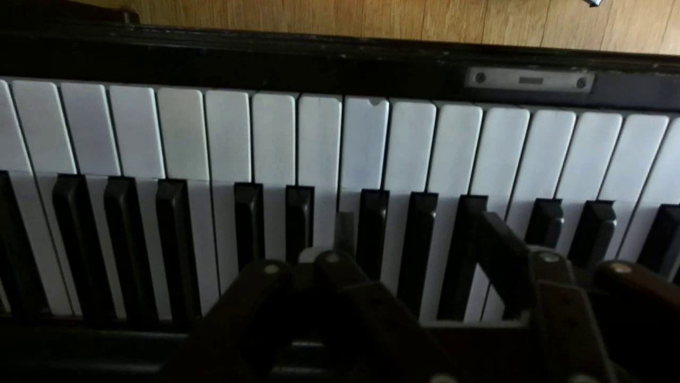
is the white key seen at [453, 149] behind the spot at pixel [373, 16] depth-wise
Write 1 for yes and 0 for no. 0
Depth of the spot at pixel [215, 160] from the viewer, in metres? 0.207
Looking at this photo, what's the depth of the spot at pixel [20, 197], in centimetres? 21.6
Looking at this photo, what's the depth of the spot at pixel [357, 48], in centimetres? 21.0
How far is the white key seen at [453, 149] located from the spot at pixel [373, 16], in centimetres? 76.0
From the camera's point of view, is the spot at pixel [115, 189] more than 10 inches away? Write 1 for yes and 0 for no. 0
